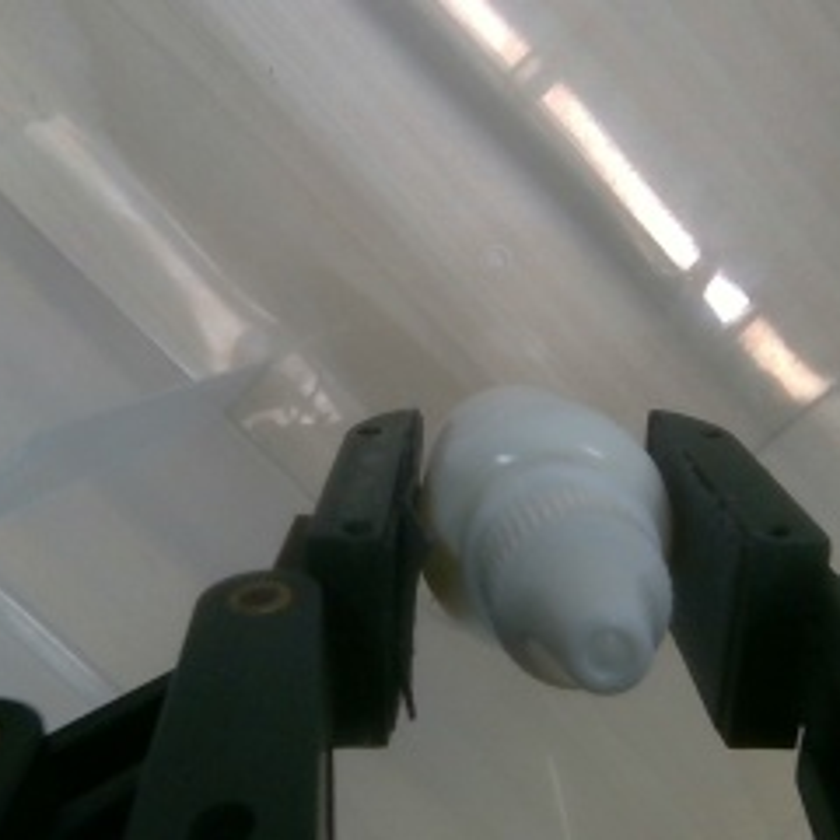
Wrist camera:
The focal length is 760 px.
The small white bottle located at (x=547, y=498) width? About 2.5 cm.
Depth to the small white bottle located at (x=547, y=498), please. About 7.9 cm.
